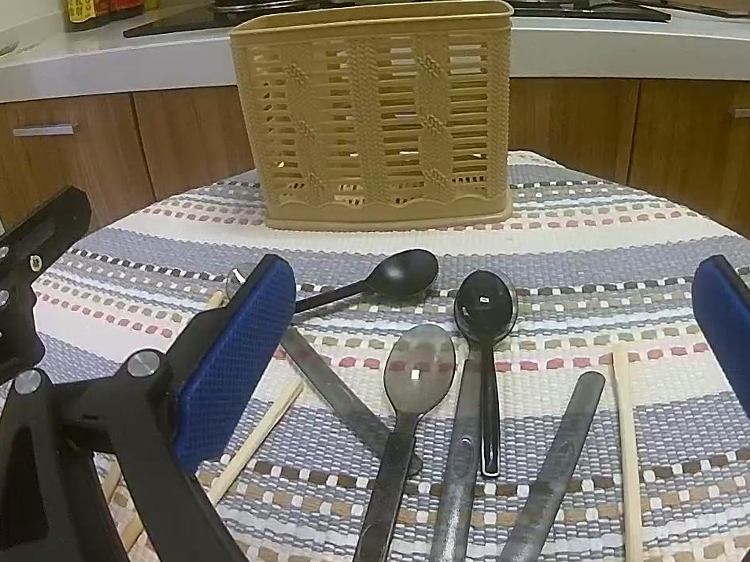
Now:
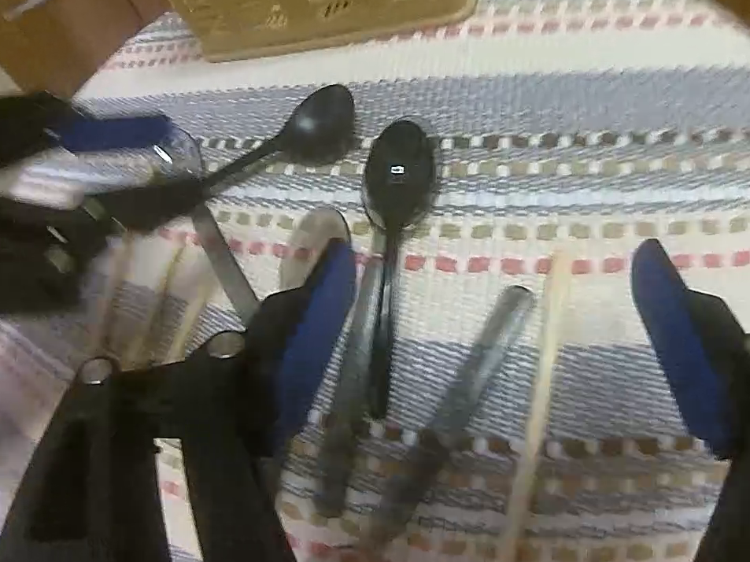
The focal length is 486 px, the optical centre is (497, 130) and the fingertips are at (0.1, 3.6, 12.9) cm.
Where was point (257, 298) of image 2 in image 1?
[356, 398]
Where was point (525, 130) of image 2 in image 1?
[569, 284]
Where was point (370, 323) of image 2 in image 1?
[475, 410]
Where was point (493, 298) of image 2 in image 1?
[572, 383]
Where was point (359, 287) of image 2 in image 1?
[458, 385]
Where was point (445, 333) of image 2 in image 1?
[538, 410]
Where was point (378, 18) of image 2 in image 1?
[441, 210]
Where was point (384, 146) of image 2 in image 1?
[469, 285]
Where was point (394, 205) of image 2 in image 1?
[485, 325]
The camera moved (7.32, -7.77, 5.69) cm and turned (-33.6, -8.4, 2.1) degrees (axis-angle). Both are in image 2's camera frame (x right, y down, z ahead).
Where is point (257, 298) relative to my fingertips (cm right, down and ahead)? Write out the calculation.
Match in image 1: (356, 398)
Lens distortion: too large to triangulate
Depth by eye ≈ 18.7 cm
Right of the camera ≈ -10.7 cm
Down from the camera ≈ 7.5 cm
Offset = (right, down, depth) − fingertips = (-10.7, 7.5, 18.7) − (0.1, 3.6, 12.9) = (-10.8, 3.9, 5.8) cm
Would the fingertips close on that exact spot? no
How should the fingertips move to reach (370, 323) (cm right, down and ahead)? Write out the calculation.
Match in image 1: (475, 410)
Lens distortion: too large to triangulate
Depth by eye ≈ 17.6 cm
Right of the camera ≈ -5.0 cm
Down from the camera ≈ 7.6 cm
Offset = (right, down, depth) − fingertips = (-5.0, 7.6, 17.6) − (0.1, 3.6, 12.9) = (-5.1, 4.0, 4.7) cm
Would the fingertips close on that exact spot? no
